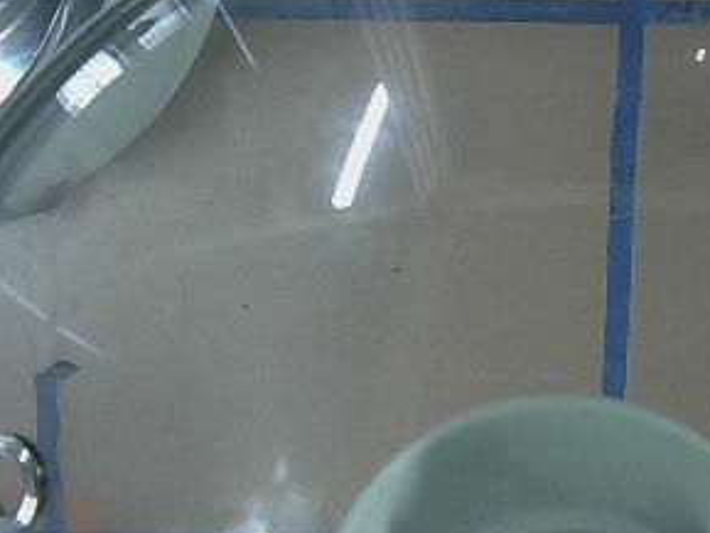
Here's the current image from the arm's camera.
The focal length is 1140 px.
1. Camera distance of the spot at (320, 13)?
42.8 centimeters
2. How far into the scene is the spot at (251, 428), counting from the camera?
46.7 centimeters
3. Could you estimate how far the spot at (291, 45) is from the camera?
42.7 centimeters
